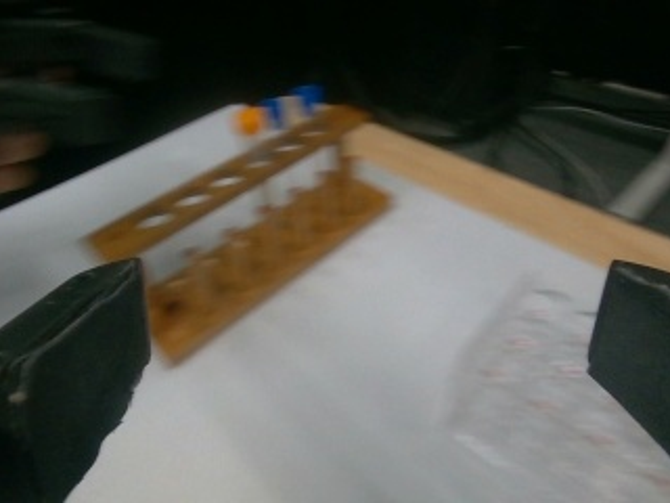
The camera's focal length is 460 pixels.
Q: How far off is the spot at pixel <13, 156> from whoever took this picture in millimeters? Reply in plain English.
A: The distance from the camera to the spot at pixel <13, 156> comes out to 248 mm.
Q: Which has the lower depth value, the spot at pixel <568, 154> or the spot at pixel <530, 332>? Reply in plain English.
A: Of the spot at pixel <568, 154> and the spot at pixel <530, 332>, the shallower in depth is the spot at pixel <530, 332>.
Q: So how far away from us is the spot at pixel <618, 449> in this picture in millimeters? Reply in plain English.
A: In this image, the depth of the spot at pixel <618, 449> is roughly 194 mm.
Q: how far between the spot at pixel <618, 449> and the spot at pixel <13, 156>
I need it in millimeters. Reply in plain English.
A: distance from the spot at pixel <618, 449> to the spot at pixel <13, 156> is roughly 333 mm
